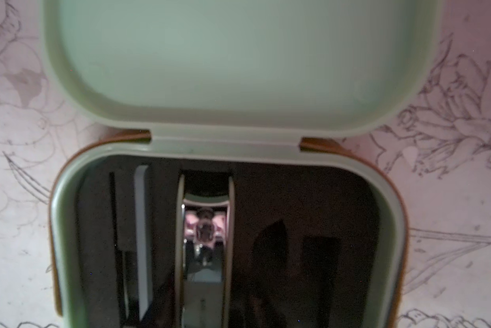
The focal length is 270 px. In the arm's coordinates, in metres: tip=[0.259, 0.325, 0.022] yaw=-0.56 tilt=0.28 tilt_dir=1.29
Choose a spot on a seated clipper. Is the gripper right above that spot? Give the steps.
Seated clipper: pixel (206, 244)
Where the gripper would land: (211, 298)
Error right in the picture ≈ -0.001 m
Error up in the picture ≈ 0.024 m
Picture right, in the arm's axes = (cos(yaw), sin(yaw)) = (cos(-0.56), sin(-0.56)) = (0.847, -0.531)
Picture up, in the arm's axes = (-sin(yaw), cos(yaw)) = (0.531, 0.847)
Move = error right × picture right + error up × picture up = -0.001 × (0.847, -0.531) + 0.024 × (0.531, 0.847) = (0.012, 0.021) m
Target = tip + move = (0.259, 0.325) + (0.012, 0.021) = (0.271, 0.346) m
Distance to move = √(0.012² + 0.021²) = 0.024 m
Lined up (within 0.02 m)? 0.024 ≥ 0.02, so no
